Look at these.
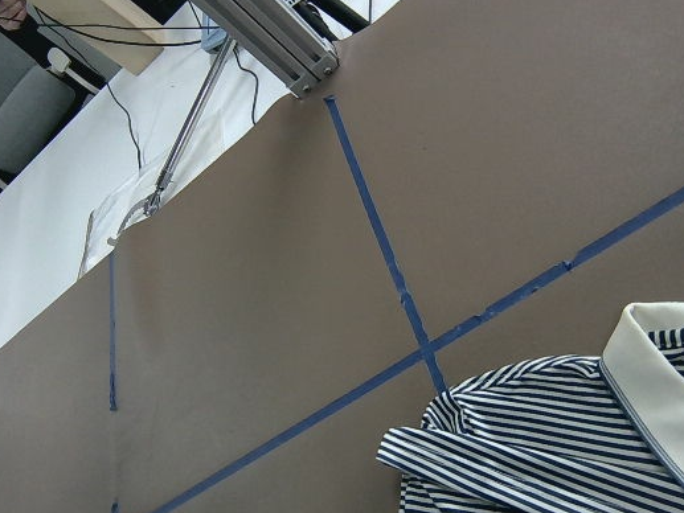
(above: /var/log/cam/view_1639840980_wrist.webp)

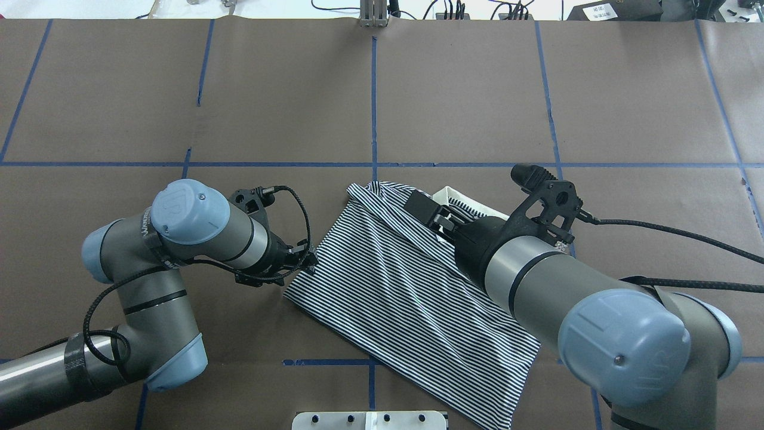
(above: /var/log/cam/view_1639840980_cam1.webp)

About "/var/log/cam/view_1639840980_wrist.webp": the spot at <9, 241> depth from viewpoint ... 149 cm
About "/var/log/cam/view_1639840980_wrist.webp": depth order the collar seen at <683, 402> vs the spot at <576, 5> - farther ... The spot at <576, 5>
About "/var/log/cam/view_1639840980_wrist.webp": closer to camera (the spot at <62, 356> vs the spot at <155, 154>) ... The spot at <62, 356>
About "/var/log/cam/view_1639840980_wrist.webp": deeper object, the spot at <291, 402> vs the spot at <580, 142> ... The spot at <291, 402>
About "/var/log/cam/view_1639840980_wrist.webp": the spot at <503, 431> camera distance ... 42 cm
